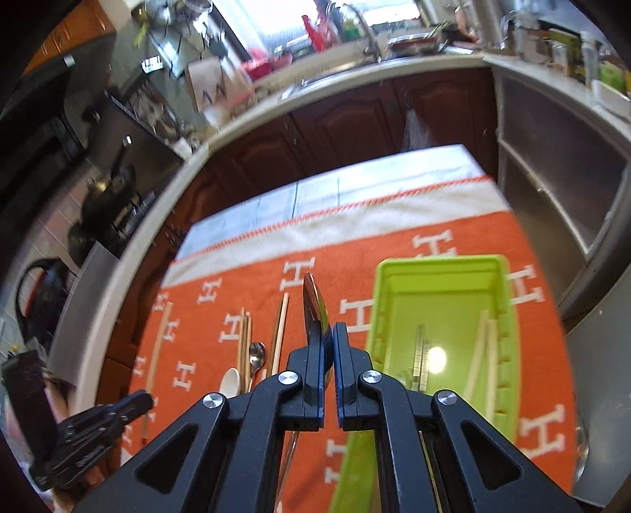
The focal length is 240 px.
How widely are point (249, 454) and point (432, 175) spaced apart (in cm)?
39.5

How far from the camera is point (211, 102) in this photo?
83.5cm

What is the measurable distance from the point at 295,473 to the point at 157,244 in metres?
0.649

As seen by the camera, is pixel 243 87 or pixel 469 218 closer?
pixel 469 218

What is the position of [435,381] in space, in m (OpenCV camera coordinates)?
(0.095, 0.096, 0.180)

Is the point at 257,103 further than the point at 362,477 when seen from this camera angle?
Yes

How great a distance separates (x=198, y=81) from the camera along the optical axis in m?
0.695

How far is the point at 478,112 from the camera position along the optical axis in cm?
61.0

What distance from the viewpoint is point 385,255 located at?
0.281 meters

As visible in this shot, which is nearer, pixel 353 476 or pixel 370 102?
pixel 353 476

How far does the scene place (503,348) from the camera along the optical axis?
151 millimetres

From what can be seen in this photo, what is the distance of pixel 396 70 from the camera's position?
54.8cm

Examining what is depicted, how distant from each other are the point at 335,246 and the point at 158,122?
1.114m

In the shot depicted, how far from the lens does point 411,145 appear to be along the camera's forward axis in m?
0.737

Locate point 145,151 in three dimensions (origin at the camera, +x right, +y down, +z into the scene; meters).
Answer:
(-0.684, -0.452, 0.647)

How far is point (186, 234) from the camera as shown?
677mm

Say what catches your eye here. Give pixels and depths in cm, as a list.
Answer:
- tray (438, 263): 20.0 cm
- metal spoon (314, 304): 11.5 cm

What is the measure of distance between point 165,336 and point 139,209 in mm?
589
